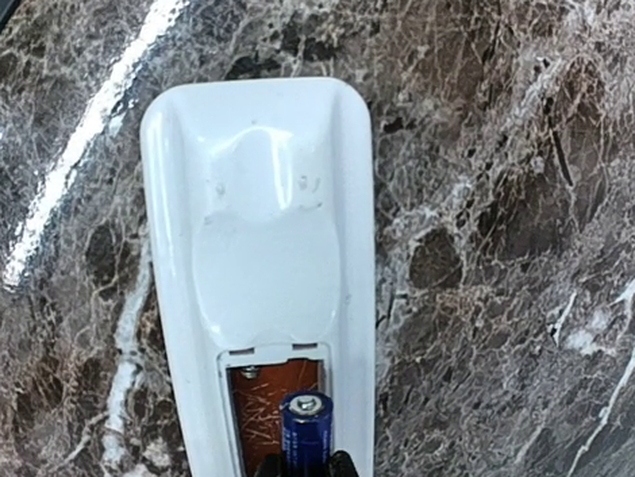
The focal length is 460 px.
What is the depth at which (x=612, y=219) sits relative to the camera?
0.13 meters

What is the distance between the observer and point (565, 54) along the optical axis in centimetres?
11.3

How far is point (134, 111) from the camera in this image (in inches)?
3.94

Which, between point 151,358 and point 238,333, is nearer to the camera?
point 238,333

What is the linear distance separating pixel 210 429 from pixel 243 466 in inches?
0.58

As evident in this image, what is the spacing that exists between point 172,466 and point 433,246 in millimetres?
98

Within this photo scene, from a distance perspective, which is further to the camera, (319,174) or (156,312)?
(156,312)

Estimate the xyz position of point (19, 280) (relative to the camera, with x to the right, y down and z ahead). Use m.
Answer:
(-0.078, 0.011, 0.103)

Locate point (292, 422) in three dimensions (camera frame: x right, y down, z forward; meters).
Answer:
(-0.004, 0.033, 0.080)

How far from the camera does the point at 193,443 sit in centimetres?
10.2

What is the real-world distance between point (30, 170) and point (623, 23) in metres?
0.18

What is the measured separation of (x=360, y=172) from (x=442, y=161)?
1.27 inches

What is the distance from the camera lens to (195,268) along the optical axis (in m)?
0.09

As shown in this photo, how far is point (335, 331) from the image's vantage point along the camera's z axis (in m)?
0.10

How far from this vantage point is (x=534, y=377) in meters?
0.14

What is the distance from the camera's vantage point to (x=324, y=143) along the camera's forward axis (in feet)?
0.30

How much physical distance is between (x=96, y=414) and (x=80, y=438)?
1.2 cm

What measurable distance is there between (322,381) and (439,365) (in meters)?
0.04

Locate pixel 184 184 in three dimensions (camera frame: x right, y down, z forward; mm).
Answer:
(-26, -11, 88)

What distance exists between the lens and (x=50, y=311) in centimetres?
10.7

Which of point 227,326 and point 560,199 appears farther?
point 560,199
